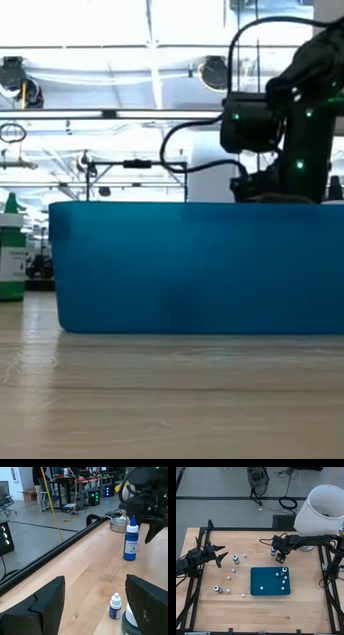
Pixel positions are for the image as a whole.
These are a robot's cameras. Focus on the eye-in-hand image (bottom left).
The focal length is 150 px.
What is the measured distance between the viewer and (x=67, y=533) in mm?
2345

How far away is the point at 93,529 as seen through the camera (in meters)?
0.618

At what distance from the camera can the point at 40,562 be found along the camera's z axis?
1.302 feet

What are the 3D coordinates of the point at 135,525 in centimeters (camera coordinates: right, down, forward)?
(12.6, -6.1, 37.4)

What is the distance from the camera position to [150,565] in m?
0.378

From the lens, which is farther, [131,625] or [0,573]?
[0,573]

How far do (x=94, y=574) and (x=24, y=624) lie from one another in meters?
0.312

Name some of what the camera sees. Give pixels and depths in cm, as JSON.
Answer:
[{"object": "blue-labelled bottle", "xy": [131, 542], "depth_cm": 38.9}]

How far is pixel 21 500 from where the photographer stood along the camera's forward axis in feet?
14.586

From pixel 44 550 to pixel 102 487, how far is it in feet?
9.501

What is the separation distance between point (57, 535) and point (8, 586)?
2052 millimetres

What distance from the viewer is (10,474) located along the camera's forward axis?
13.235ft

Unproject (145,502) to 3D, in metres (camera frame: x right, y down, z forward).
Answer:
(0.141, -0.111, 0.350)

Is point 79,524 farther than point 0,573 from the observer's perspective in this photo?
Yes

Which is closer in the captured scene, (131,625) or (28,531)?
(131,625)

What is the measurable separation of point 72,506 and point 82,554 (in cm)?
313.5

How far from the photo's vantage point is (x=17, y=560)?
172.8 cm

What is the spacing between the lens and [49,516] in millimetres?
3242
